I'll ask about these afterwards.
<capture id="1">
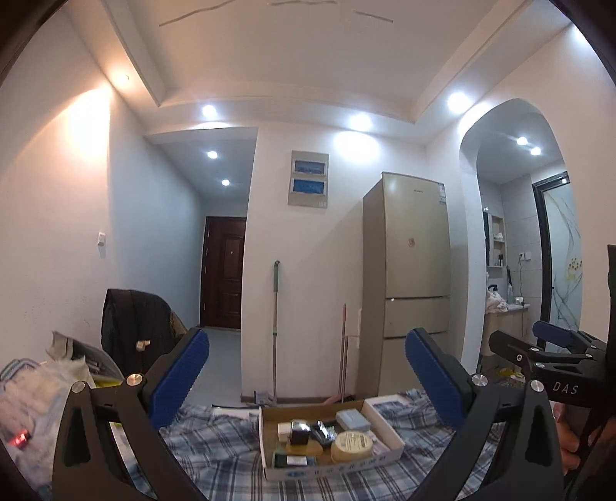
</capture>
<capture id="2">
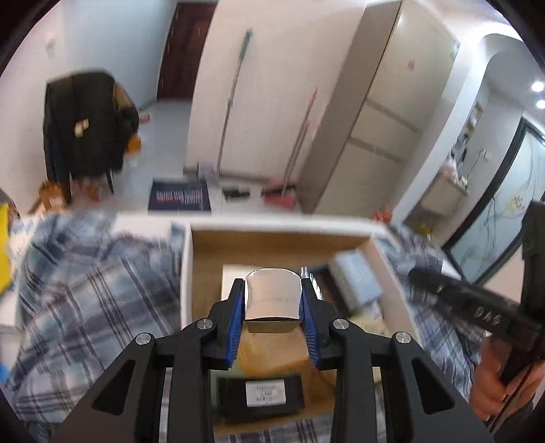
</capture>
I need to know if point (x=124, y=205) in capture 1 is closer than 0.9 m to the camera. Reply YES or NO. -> NO
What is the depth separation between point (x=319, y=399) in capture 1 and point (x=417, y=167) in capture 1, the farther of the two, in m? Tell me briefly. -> 0.32 m, approximately.
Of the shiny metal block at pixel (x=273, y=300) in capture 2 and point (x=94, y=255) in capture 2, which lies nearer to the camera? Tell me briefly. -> The shiny metal block at pixel (x=273, y=300) in capture 2, I think.
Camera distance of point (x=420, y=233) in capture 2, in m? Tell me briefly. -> Roughly 2.05 m from the viewpoint.
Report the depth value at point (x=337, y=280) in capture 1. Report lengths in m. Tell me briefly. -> Roughly 1.83 m from the viewpoint.
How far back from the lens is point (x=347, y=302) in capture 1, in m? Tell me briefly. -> Roughly 1.81 m.
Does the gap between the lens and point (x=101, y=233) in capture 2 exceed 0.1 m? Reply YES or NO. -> YES
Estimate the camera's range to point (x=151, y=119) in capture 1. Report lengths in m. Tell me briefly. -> Approximately 1.61 m.
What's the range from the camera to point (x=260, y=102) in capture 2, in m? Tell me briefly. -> 1.23 m, roughly.
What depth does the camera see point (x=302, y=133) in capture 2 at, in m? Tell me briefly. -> The depth is 1.21 m.
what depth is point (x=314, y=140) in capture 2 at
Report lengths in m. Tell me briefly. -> Its depth is about 1.46 m.
